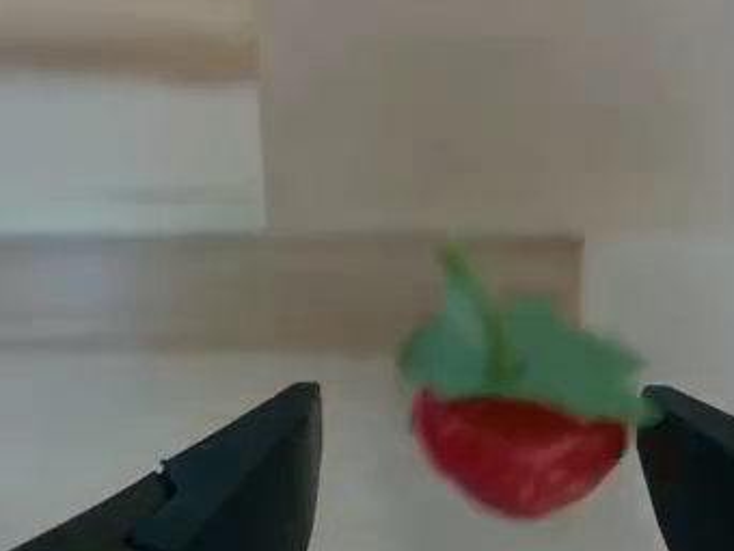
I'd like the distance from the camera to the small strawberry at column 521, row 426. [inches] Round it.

Approximately 5 inches

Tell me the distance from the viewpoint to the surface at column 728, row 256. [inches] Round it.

Approximately 5 inches

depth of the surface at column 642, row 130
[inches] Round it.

Approximately 5 inches

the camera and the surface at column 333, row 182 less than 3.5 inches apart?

No

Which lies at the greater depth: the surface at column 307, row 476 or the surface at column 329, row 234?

The surface at column 329, row 234

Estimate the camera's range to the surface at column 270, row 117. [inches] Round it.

Approximately 6 inches

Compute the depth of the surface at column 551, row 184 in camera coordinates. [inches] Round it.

Approximately 5 inches

